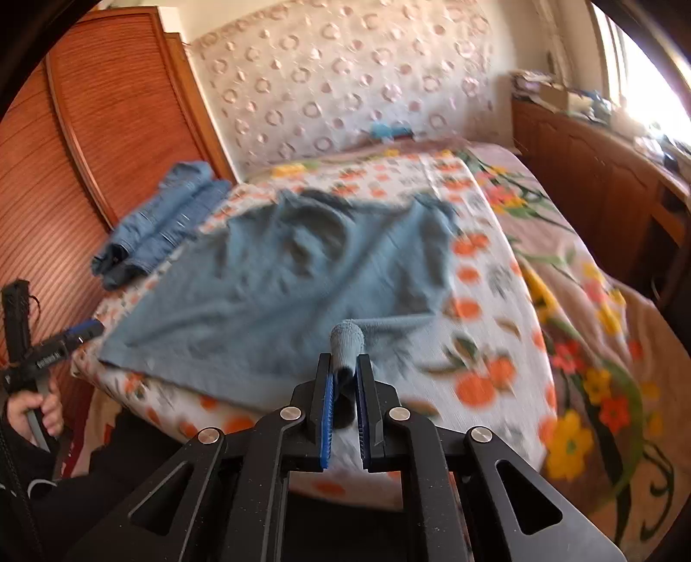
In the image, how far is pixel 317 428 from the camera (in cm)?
7.1

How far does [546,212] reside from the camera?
64.7cm

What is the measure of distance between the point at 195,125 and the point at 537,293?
5.281ft

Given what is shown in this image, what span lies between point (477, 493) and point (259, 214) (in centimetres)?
37.5

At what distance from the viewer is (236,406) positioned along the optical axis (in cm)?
17.2

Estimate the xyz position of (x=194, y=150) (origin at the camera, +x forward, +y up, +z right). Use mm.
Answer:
(1080, 754, -773)

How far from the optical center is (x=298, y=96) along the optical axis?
1.618m

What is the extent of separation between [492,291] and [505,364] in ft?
0.212

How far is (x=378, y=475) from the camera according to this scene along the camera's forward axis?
0.400ft

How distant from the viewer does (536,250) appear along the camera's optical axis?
0.539 metres

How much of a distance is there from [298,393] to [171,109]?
1480 mm

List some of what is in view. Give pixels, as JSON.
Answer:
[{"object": "waistband", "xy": [347, 340]}, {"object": "floral blanket", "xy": [583, 324]}]

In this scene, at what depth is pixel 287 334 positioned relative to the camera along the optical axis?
205mm

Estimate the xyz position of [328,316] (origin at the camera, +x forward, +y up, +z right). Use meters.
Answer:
(0.208, -0.016, -0.012)

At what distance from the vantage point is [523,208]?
2.227ft

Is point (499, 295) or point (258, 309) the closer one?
point (499, 295)

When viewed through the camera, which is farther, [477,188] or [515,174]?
[515,174]

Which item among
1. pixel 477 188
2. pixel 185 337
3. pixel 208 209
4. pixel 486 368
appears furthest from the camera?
pixel 208 209
